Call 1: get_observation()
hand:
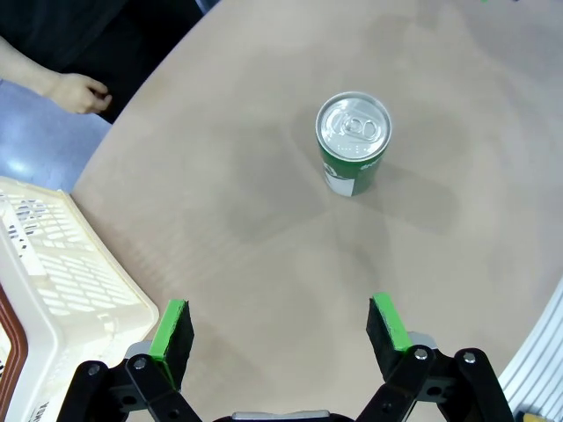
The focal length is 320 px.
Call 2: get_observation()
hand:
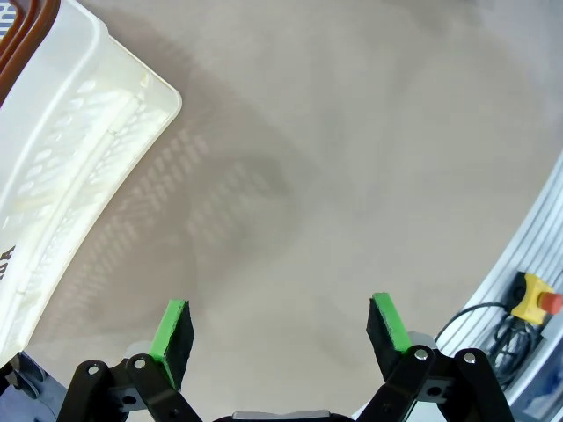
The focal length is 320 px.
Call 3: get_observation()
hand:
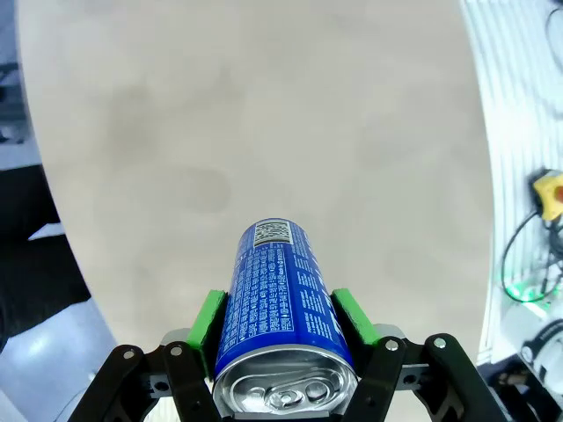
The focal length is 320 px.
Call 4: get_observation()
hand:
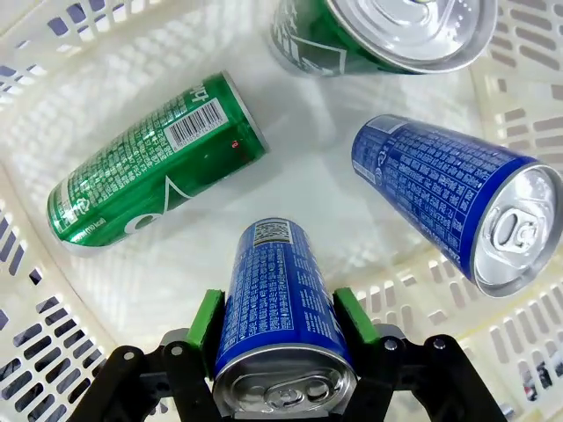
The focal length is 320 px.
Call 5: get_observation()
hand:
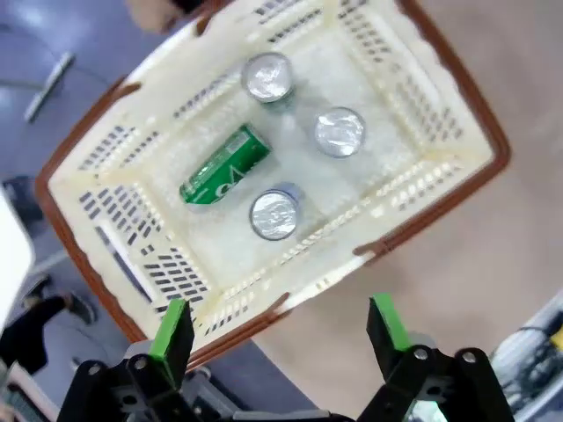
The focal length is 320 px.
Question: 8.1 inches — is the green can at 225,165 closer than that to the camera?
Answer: No.

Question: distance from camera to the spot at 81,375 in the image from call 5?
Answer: 3.2 inches.

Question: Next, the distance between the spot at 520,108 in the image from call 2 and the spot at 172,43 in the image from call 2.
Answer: 15.2 inches.

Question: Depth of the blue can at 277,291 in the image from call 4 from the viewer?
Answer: 4.8 inches.

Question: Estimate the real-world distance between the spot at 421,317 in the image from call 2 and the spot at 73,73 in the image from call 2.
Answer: 14.4 inches.

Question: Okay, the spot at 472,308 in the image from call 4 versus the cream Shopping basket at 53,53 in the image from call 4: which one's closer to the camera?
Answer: The cream Shopping basket at 53,53 in the image from call 4.

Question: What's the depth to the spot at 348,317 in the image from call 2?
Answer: 12.2 inches.

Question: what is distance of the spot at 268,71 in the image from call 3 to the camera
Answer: 13.0 inches.

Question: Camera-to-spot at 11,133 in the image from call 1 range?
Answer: 63.7 inches.

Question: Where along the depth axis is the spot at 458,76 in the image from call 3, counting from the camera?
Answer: 12.8 inches.

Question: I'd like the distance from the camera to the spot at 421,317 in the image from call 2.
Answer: 12.5 inches.

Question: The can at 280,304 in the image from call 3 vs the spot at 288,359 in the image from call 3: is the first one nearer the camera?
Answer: No.

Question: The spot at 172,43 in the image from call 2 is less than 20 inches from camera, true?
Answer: Yes.

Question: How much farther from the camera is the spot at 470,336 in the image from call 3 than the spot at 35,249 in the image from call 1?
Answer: 7.4 inches.

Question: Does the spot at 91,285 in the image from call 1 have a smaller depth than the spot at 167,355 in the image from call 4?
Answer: No.

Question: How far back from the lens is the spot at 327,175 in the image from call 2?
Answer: 11.2 inches.

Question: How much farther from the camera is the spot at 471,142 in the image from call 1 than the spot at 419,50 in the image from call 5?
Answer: 3.6 inches.

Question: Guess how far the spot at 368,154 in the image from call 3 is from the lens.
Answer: 14.1 inches.

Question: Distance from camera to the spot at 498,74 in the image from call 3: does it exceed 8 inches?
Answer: Yes.

